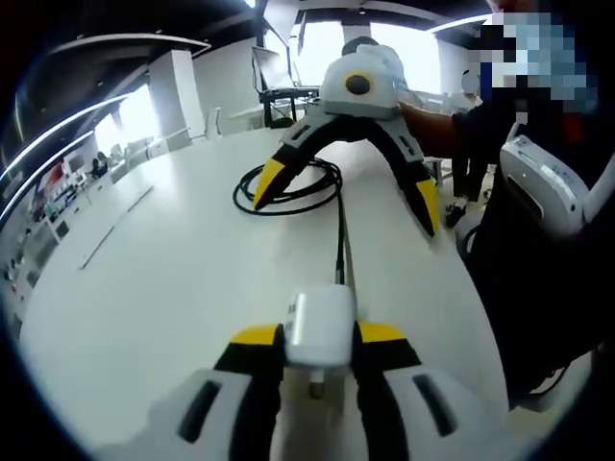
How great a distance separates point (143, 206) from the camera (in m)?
0.33

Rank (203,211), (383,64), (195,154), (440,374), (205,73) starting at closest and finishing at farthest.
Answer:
(440,374) → (383,64) → (203,211) → (195,154) → (205,73)

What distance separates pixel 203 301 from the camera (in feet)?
0.49

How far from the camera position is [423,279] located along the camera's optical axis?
5.68 inches

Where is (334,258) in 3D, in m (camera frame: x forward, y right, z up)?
(0.174, 0.019, -0.025)

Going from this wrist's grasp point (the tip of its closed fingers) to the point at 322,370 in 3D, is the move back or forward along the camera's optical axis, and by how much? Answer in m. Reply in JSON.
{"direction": "back", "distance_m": 0.049}

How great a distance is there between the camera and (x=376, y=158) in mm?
346

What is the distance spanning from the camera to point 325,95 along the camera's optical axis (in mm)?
170

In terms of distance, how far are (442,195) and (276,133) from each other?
1599 mm

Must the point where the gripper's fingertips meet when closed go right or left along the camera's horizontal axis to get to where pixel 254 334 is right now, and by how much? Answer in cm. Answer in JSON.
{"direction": "left", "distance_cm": 2.7}

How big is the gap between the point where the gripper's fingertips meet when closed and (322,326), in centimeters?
3.5

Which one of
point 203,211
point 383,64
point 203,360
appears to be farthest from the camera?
point 203,211

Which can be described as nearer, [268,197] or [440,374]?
[440,374]

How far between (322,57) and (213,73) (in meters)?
2.69

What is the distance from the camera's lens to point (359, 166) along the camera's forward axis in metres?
0.32

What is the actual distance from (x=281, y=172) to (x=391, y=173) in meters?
0.19

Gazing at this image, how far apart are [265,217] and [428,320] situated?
19.6 centimetres

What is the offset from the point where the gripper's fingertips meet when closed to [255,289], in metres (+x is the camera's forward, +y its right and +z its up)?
(0.032, -0.045, 0.002)

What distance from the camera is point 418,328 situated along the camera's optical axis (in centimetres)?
11.4

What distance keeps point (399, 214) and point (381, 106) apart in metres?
0.12

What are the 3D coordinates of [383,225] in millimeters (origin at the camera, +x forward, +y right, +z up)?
(201, 73, 5)

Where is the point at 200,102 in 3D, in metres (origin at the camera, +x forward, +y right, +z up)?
(3.755, -2.827, 3.204)

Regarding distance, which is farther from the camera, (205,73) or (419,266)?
(205,73)

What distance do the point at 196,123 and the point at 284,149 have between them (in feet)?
14.97

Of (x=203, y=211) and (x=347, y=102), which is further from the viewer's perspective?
(x=203, y=211)

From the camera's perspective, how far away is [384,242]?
18.2 cm

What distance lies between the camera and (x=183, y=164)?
51.9 cm
